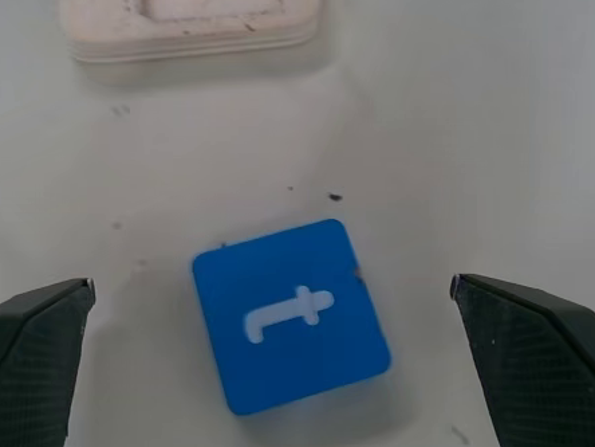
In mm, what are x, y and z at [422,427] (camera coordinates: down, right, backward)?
(45, 27, -116)

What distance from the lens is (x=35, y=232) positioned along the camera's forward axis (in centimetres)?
12.9

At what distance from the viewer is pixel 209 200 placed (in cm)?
13.6

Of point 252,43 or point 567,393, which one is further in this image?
point 252,43

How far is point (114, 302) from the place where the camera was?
0.123 m

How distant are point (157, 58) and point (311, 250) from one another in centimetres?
6.9

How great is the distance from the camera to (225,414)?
11.5 cm

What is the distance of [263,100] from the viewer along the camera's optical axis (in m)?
0.146

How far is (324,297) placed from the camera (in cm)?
11.3

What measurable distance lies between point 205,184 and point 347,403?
6.4 centimetres

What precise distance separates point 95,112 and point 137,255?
0.043 m

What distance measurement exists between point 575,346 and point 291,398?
0.182 feet

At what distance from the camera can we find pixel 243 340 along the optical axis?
0.357 feet

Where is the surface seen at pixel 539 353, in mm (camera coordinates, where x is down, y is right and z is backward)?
(19, 34, -77)

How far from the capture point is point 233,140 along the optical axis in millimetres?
142

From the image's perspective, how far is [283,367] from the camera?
0.108m

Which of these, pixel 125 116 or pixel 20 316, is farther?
pixel 125 116

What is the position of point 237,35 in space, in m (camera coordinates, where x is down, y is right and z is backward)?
(-0.050, -0.016, -0.141)

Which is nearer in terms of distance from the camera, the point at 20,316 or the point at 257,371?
the point at 20,316

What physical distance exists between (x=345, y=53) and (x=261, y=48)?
2.4cm
